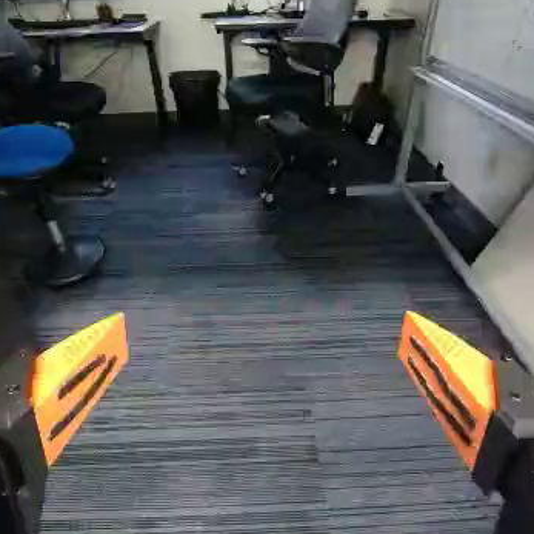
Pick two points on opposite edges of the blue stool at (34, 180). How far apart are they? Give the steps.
Real size: about 59.1 cm
Edges: (4, 129), (90, 274)
Apparent size = sqrt((90 - 4)^2 + (274 - 129)^2) = 169 px
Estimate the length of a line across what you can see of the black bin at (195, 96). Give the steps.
Real size: about 40.5 cm
Edges: (195, 71), (195, 128)
Apparent size = 128 - 71 = 57 px
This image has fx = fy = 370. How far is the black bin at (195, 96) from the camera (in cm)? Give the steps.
Distance from the camera = focal length * real size / apparent size = 370 * 40.5 / 57 = 262.9 cm
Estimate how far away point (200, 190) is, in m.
2.087
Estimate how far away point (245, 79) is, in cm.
194.7
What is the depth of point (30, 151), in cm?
119.4
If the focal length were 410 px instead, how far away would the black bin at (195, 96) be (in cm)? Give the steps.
Distance from the camera = focal length * real size / apparent size = 410 * 40.5 / 57 = 291.3 cm
